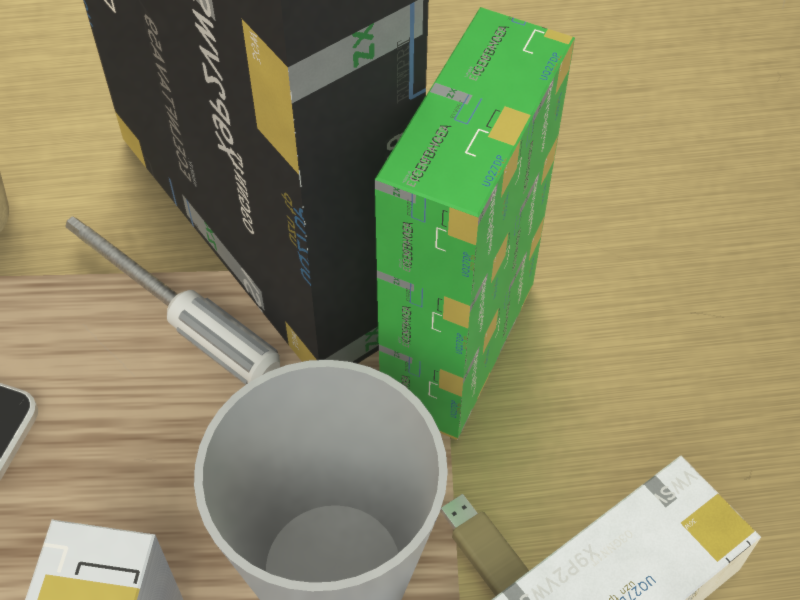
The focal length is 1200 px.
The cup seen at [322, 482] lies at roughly 20.2 inches from the camera.
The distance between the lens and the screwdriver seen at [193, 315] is 22.1 inches.
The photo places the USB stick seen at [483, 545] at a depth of 20.1 inches.
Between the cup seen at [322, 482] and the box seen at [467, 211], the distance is 6.3 inches.
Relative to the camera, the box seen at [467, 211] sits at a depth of 16.1 inches.
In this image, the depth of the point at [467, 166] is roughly 16.5 inches.
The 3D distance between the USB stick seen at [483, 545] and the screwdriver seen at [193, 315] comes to 6.8 inches.
